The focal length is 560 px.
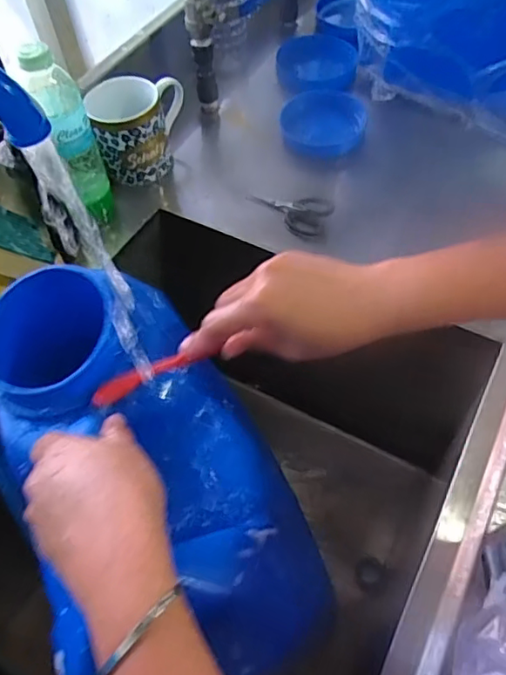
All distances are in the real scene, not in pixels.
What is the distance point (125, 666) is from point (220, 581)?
0.288ft

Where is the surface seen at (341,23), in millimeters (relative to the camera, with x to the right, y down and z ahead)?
(144, -509, 902)

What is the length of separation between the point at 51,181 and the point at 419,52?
621mm

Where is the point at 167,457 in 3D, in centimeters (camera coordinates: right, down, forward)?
(-6.3, 8.8, 41.6)

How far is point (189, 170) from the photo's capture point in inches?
31.23

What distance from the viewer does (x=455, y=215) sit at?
66.8 cm

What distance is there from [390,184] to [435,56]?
0.593 feet

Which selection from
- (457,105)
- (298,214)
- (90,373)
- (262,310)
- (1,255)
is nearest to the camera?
(262,310)

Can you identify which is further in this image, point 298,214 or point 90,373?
point 298,214

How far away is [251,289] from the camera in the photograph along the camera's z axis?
0.373 metres

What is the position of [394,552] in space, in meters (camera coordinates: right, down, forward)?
(0.200, 0.305, 0.806)

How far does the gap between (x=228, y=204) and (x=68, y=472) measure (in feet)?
1.522

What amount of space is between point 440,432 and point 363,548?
0.662 ft

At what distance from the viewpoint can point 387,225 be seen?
0.667m

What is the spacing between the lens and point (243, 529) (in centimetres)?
37.9

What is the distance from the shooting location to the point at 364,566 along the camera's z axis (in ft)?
2.643

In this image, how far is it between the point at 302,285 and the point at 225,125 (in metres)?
0.534

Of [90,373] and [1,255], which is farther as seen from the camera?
[1,255]

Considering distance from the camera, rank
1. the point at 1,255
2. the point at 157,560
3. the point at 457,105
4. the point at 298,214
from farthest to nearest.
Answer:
the point at 457,105 → the point at 298,214 → the point at 1,255 → the point at 157,560

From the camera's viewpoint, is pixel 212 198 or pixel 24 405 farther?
pixel 212 198

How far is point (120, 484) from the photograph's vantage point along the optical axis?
0.307 metres

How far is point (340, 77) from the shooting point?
2.706ft

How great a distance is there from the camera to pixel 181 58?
75.7 cm
